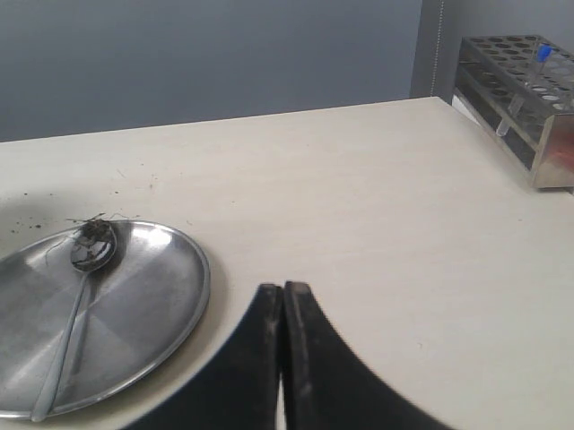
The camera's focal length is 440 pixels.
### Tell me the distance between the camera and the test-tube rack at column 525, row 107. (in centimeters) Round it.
It's roughly 51 cm from the lens.

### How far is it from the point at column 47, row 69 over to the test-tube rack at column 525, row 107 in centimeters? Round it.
Close to 82 cm.

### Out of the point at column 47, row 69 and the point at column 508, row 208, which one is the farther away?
The point at column 47, row 69 is more distant.

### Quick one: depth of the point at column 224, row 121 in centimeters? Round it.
The camera is 67 cm from the point at column 224, row 121.

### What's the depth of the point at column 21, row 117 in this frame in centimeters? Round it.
I'd estimate 89 cm.

